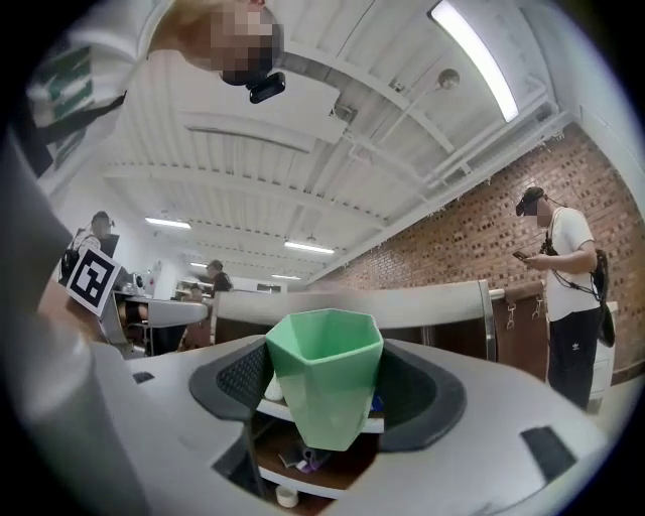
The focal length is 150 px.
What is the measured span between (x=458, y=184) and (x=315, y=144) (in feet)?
6.564

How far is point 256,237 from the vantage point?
3.596 metres

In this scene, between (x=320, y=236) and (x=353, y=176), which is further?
(x=320, y=236)

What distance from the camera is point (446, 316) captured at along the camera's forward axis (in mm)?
243

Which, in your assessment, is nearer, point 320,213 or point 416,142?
point 416,142

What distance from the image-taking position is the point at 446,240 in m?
1.817

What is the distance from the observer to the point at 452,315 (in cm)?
24.0

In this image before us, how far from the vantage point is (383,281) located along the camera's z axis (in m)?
2.904

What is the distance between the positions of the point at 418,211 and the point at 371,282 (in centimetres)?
173.2

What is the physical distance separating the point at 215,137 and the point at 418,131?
2.503m

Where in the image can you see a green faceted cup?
(326, 387)

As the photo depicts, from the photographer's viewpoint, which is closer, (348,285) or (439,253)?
(439,253)

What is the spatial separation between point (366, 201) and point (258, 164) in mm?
1862

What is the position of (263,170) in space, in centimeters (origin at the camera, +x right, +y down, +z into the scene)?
(-89.9, -128.0, 197.1)

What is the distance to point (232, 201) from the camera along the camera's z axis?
8.293ft

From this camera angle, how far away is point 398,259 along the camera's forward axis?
2630 mm

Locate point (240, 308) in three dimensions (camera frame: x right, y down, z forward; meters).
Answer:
(-0.227, 0.137, 0.368)

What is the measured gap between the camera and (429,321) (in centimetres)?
25.0
